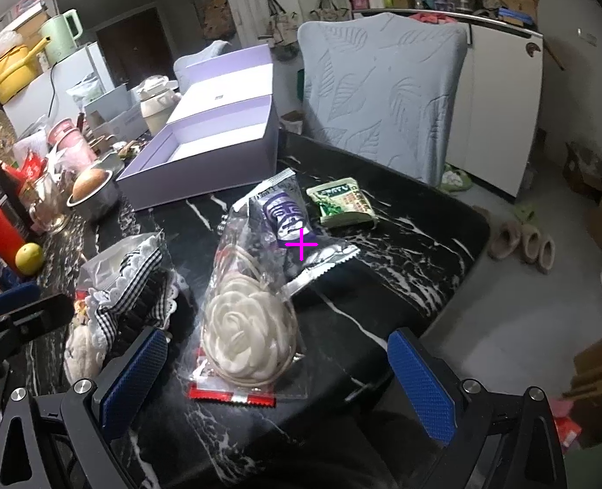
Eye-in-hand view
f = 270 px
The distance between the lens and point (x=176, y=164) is thirty centimetres.
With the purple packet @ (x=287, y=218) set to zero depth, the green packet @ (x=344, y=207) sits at five centimetres.
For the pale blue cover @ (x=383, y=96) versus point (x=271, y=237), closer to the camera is point (x=271, y=237).
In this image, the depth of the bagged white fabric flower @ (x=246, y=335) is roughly fifteen centimetres.
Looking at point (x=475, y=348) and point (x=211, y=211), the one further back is point (x=475, y=348).
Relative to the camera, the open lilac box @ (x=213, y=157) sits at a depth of thirty centimetres.
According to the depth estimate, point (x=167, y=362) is seventeen centimetres from the camera.
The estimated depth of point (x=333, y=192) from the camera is twenty-seven centimetres.
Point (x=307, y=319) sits nineteen centimetres from the camera.
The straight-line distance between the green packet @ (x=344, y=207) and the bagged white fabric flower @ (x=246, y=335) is fifteen centimetres.
